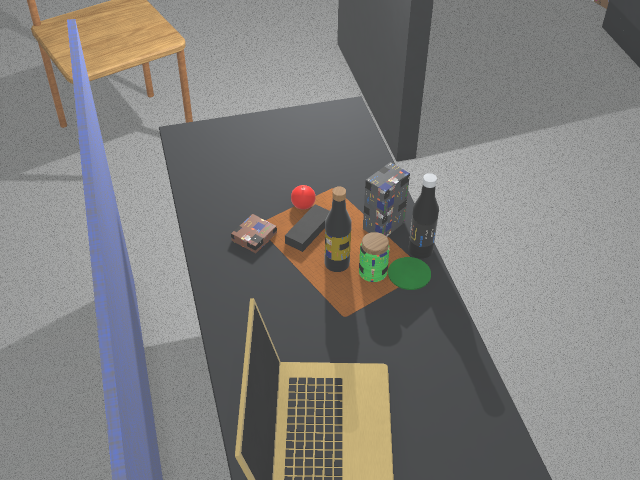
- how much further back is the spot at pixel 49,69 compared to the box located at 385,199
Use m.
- by 1.2 m
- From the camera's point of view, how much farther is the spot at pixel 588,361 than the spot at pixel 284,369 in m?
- About 0.8 m further away.
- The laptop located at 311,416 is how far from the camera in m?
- 1.7 m, roughly.
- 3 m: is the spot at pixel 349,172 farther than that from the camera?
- nope
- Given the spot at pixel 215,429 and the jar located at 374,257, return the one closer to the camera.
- That's the jar located at 374,257.
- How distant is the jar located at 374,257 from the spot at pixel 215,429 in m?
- They're about 0.8 m apart.
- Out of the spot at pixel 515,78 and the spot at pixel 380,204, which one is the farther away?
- The spot at pixel 515,78 is the farther one.
